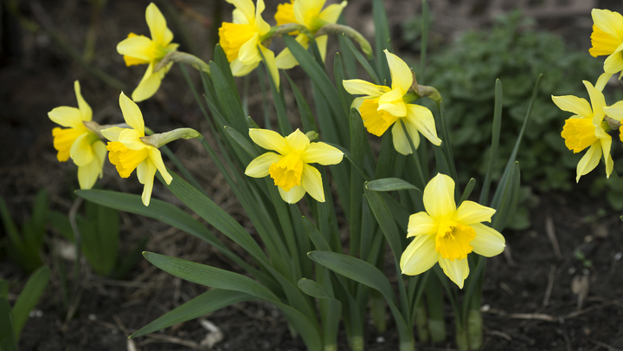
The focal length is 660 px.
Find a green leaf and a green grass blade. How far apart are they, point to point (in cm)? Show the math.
Green leaf: at (163, 216), depth ≈ 51.5 cm
Green grass blade: at (516, 150), depth ≈ 50.4 cm
Difference in the image plane ≈ 27.6 cm
Depth difference = 51.5 - 50.4 = 1.1 cm
Total distance = sqrt(difference in the image plane^2 + depth difference^2) = sqrt(27.6^2 + 1.1^2) = 27.6 cm
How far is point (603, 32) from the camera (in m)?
0.444
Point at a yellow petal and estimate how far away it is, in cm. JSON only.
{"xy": [92, 167], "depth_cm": 49.8}
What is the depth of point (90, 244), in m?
0.648
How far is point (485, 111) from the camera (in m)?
0.748
